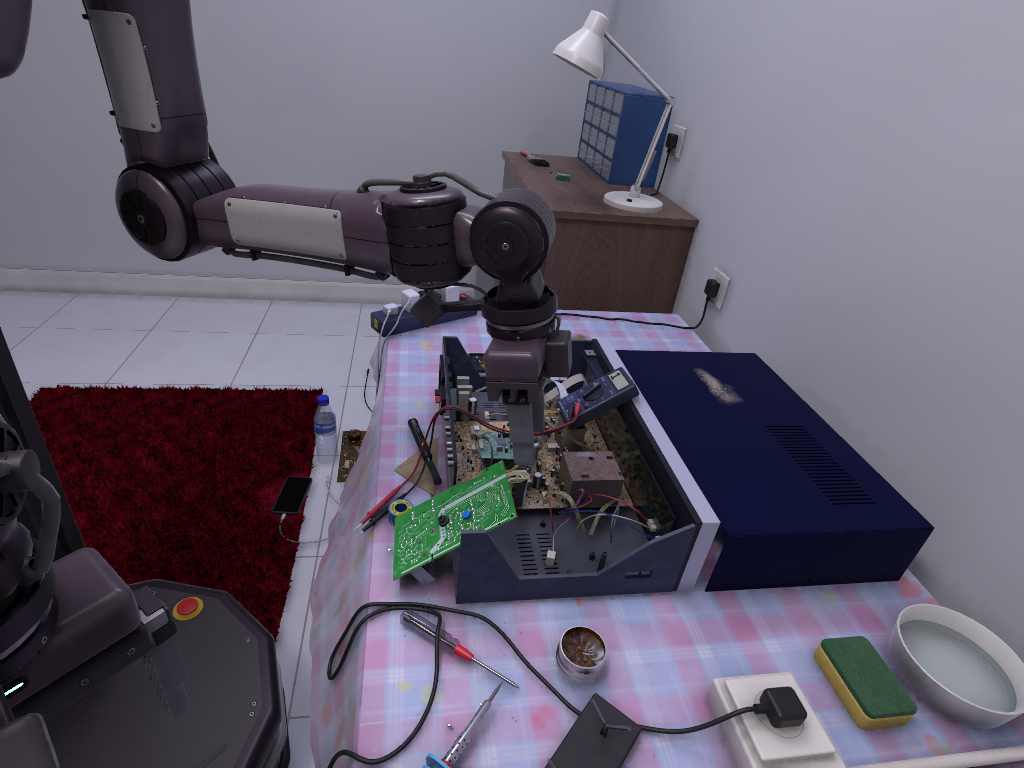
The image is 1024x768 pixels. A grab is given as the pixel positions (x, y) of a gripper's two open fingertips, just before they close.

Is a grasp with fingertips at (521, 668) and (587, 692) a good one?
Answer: No

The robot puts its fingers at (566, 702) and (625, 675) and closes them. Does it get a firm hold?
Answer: No

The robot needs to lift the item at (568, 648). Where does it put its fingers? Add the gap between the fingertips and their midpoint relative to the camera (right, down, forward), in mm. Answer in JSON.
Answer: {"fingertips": [[548, 647], [611, 672]], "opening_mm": 77, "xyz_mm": [80, 325, 675]}

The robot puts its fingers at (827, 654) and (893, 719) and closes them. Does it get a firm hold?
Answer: No

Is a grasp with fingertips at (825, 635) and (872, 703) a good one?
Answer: No

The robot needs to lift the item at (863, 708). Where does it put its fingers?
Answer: [[842, 711], [913, 721]]

